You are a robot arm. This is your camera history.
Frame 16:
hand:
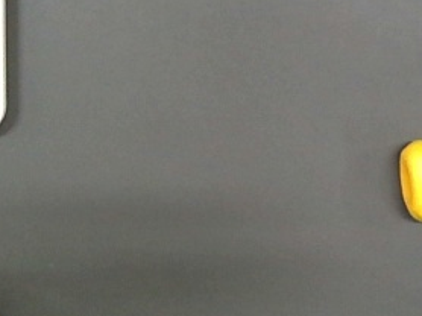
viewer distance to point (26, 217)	65.4 cm.
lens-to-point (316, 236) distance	60.4 cm.
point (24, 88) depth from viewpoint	62.5 cm.
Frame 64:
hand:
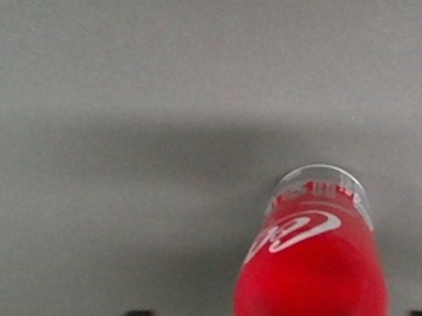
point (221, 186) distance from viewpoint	30.0 cm.
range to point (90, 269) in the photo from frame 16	65.4 cm.
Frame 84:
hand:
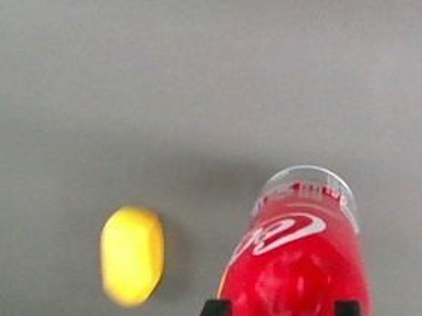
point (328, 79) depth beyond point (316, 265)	31.6 cm.
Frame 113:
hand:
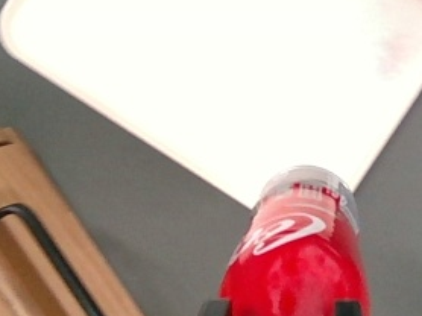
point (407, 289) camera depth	57.3 cm.
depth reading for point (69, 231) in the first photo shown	64.9 cm.
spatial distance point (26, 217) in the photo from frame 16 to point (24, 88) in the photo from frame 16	13.6 cm.
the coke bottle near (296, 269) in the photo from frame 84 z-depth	17.0 cm.
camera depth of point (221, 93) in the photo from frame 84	51.1 cm.
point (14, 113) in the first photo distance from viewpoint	63.2 cm.
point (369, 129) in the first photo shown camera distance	57.2 cm.
